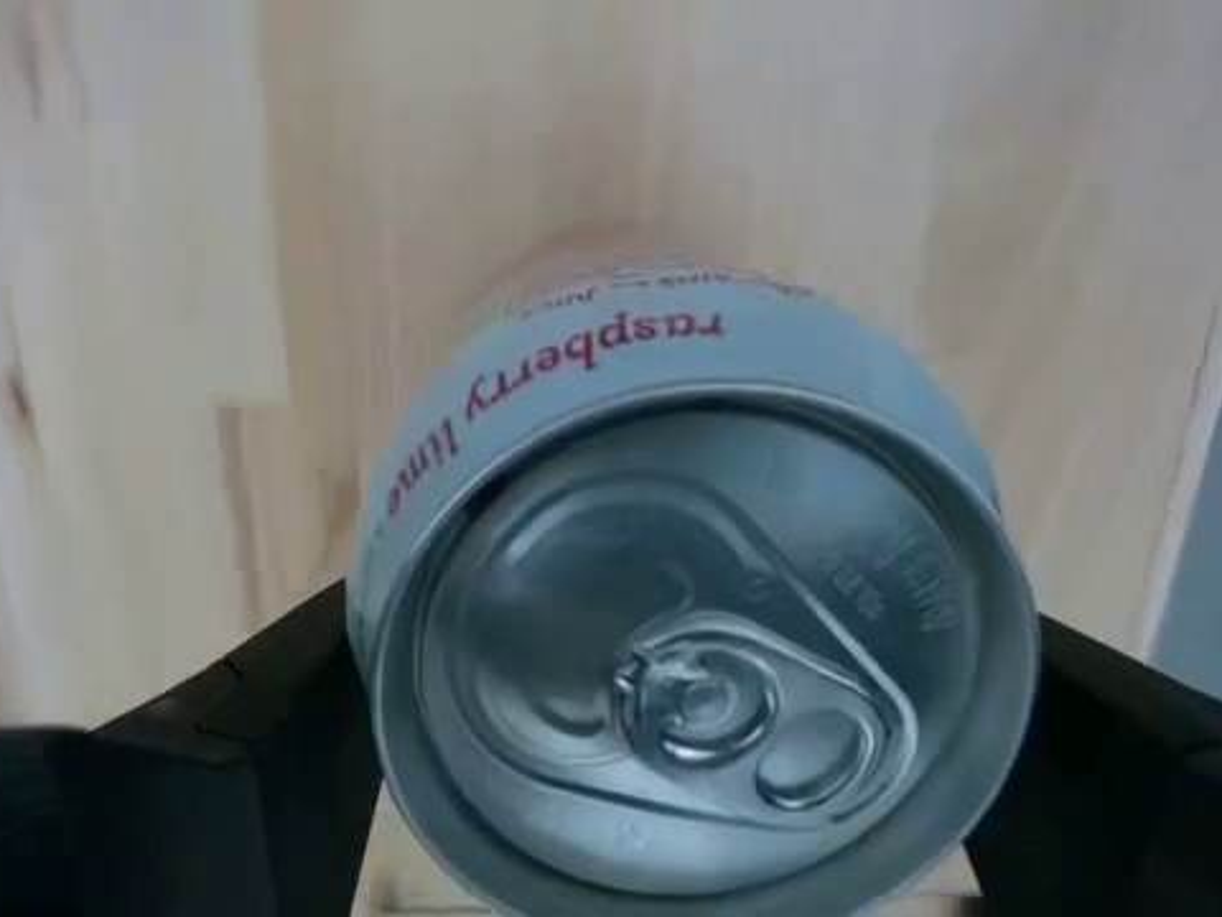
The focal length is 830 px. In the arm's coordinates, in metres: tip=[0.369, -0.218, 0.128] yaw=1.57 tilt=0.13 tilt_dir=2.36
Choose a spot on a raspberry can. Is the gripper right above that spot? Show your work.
Raspberry can: pixel (688, 635)
Going straight down, the gripper lands at: (664, 602)
Offset right in the image ≈ -0.004 m
Offset up in the image ≈ 0.012 m (measured parallel to the ground, though from here the point appears below the landing spot)
Image right, in the arm's axes = (cos(yaw), sin(yaw)) = (cos(1.57), sin(1.57)) = (0.001, 1.000)
Image up, in the arm's axes = (-sin(yaw), cos(yaw)) = (-1.000, 0.001)
Move = offset right * image right + offset up * image up = -0.004 * (0.001, 1.000) + 0.012 * (-1.000, 0.001) = (-0.012, -0.004) m
New position = tip + move = (0.369, -0.218) + (-0.012, -0.004) = (0.357, -0.222) m
Length of the move = sqrt((-0.012)^2 + (-0.004)^2) = 0.013 m
Lined up (within 0.02 m)? 0.013 < 0.02, so yes
